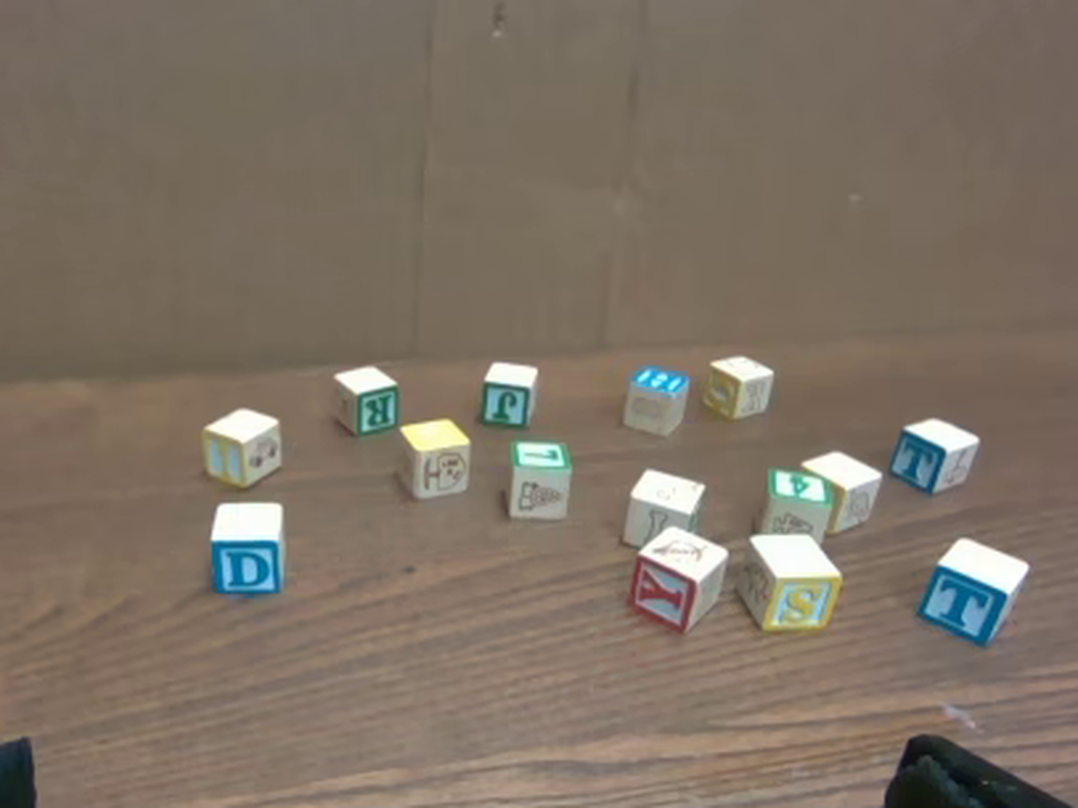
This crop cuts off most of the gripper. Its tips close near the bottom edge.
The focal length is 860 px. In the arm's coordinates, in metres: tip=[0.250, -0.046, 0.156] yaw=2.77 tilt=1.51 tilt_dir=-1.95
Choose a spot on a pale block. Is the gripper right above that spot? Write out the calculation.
Pale block: pixel (679, 560)
Spot straight below the gripper: below the picture
Offset right in the picture ≈ 0.117 m
Offset up in the picture ≈ 0.240 m
Picture right, in the arm's axes = (cos(yaw), sin(yaw)) = (cos(2.77), sin(2.77)) = (-0.932, 0.363)
Picture up, in the arm's axes = (-sin(yaw), cos(yaw)) = (-0.363, -0.932)
Move = offset right × picture right + offset up × picture up = 0.117 × (-0.932, 0.363) + 0.240 × (-0.363, -0.932) = (-0.196, -0.181) m
New position = tip + move = (0.250, -0.046) + (-0.196, -0.181) = (0.054, -0.227) m
Distance to move = √((-0.196)² + (-0.181)²) = 0.267 m
Lined up (within 0.02 m)? 0.267 ≥ 0.02, so no
